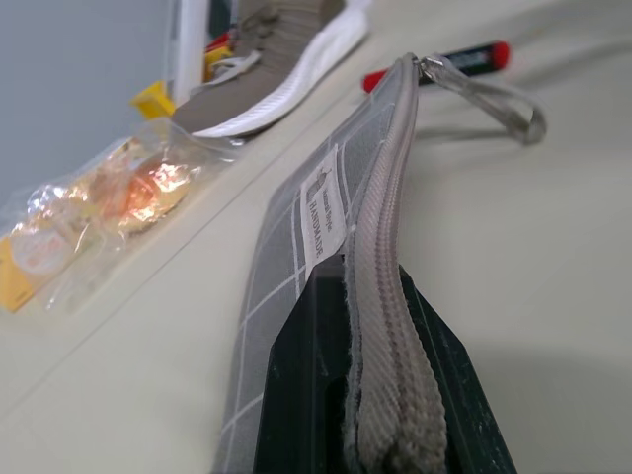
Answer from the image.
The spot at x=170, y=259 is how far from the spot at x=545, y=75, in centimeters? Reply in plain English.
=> The straight-line distance between the spot at x=545, y=75 and the spot at x=170, y=259 is 27.1 centimetres.
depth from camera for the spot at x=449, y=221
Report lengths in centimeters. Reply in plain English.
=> The spot at x=449, y=221 sits 16.6 centimetres from the camera.
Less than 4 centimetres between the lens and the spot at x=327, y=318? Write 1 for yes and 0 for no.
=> 0
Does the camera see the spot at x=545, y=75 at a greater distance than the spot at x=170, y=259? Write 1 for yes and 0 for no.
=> 0
